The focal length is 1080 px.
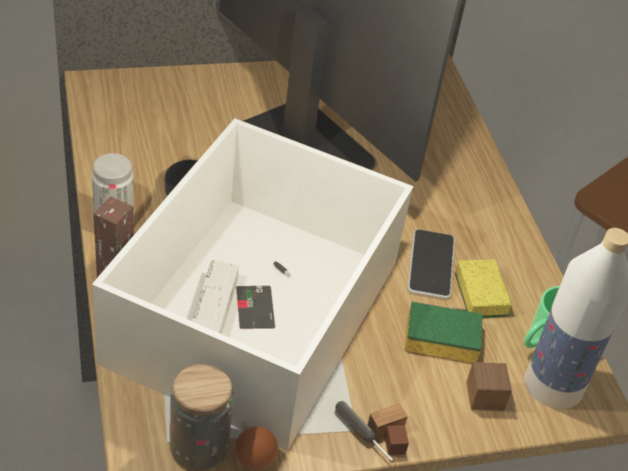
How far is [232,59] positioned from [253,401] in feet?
2.775

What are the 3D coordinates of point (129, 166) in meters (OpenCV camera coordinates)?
(-0.279, -0.104, 1.640)

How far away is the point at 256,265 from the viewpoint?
169.4cm

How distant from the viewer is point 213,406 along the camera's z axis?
4.386 feet

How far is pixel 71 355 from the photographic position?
270.7cm

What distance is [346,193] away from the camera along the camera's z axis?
1.667m

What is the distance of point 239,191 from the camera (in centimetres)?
176.5

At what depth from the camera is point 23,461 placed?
248.1cm

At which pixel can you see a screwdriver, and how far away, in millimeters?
(357, 424), 1484 millimeters

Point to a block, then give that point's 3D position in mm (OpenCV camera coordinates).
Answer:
[387,419], at (101, 252, 1482)

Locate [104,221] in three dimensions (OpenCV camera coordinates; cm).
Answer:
(-28.6, -1.9, 147.6)

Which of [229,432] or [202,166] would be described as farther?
[202,166]

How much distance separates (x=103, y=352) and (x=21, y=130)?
1937 mm

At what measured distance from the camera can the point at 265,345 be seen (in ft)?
5.193

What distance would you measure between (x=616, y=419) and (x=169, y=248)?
697mm

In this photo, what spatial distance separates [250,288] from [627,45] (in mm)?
2738

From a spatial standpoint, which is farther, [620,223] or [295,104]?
[620,223]

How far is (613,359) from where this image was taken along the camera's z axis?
113.74 inches

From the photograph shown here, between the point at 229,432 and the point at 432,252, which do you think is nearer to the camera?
the point at 229,432
